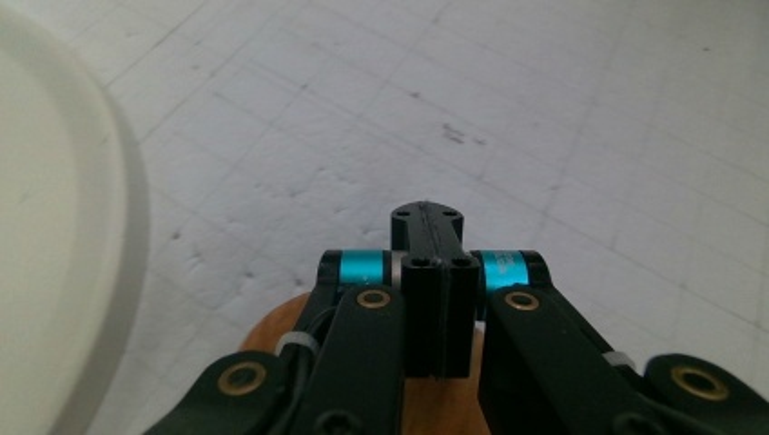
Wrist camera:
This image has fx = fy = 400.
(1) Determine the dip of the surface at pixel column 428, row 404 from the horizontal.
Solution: 17 deg.
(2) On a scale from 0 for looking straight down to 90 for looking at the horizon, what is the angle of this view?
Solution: 25 deg.
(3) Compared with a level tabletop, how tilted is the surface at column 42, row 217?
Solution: 0 deg.
